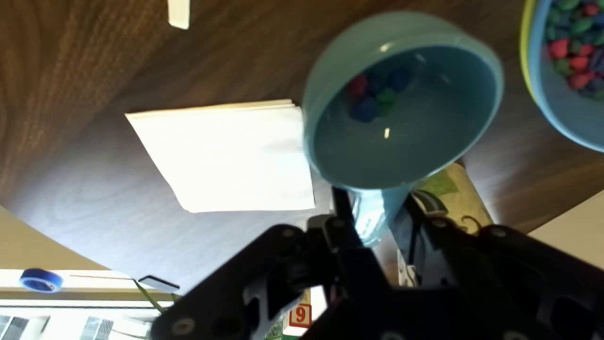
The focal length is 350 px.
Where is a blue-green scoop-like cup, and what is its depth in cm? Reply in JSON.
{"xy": [376, 156], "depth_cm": 13.0}
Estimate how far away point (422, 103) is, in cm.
12.0
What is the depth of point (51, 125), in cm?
26.0
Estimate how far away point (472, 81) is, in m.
0.099
